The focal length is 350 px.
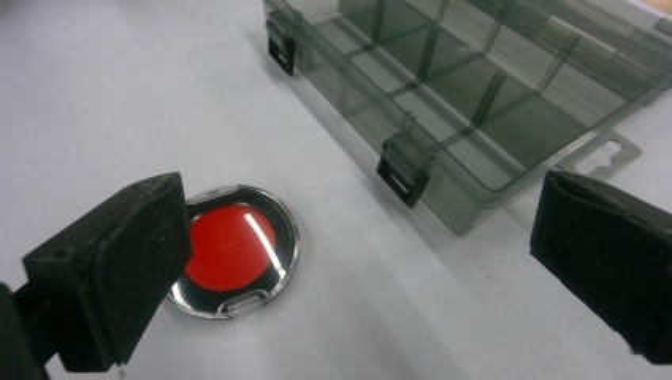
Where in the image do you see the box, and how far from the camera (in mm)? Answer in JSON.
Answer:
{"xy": [474, 102], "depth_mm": 196}

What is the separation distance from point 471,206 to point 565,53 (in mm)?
138

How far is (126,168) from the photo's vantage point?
0.582 ft

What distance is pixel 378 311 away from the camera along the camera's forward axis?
0.462 feet

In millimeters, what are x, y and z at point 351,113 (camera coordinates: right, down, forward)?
(9, -42, 190)

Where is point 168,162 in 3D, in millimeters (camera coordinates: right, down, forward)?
(-87, -14, 180)

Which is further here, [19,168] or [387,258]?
[19,168]

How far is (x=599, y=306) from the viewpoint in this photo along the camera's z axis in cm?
6.8

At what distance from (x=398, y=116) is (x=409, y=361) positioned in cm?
10.1

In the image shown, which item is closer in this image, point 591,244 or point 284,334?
point 591,244

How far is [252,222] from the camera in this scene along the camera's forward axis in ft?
0.510

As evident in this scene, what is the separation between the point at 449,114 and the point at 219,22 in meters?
0.185

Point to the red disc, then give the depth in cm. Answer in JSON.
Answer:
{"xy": [232, 250], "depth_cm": 14.7}

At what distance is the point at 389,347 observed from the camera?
13.3 cm

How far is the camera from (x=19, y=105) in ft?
0.662

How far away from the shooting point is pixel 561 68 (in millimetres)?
210

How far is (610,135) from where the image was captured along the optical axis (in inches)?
6.12

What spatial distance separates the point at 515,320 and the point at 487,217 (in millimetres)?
47

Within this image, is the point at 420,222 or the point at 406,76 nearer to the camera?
the point at 420,222
